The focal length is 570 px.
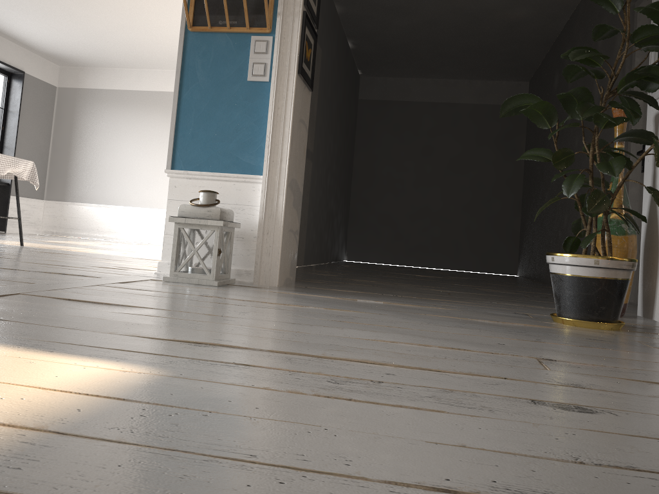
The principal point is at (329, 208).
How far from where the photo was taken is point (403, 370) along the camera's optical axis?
1218mm

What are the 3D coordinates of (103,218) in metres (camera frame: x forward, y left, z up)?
(9.78, 3.88, -0.18)

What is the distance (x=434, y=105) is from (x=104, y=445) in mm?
8787

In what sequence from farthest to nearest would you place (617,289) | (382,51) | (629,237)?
(382,51), (629,237), (617,289)

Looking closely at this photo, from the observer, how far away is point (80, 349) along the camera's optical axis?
1.16 metres

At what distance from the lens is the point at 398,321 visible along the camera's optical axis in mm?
2047

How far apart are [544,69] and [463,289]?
15.2ft

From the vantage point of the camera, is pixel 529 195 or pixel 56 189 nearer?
pixel 529 195

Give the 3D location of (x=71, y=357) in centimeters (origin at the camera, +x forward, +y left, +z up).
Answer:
(108, 49, -28)

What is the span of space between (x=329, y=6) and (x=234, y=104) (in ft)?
11.5

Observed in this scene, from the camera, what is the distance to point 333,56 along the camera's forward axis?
6716mm

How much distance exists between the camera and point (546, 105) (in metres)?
2.46

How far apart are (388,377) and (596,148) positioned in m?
1.74

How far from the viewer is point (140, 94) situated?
32.3 ft

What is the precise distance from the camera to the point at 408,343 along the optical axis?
61.1 inches

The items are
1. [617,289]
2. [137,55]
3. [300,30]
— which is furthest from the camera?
[137,55]

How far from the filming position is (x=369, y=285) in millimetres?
3784

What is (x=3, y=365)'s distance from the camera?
0.98 m

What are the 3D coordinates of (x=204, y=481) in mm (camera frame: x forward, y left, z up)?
(590, 130, -283)

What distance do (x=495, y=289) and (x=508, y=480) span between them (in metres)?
4.09

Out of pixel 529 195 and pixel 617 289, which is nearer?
pixel 617 289

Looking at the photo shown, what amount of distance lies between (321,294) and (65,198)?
847 cm

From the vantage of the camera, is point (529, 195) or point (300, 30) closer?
point (300, 30)
